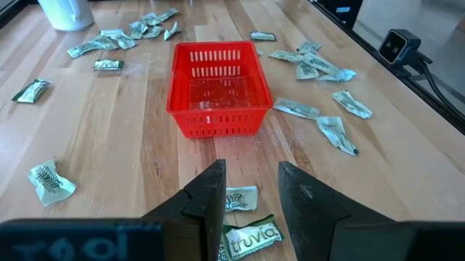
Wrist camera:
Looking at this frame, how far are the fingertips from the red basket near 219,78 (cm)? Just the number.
28.8

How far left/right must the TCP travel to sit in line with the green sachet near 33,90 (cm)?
31.1 to the left

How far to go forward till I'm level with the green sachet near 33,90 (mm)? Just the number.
250

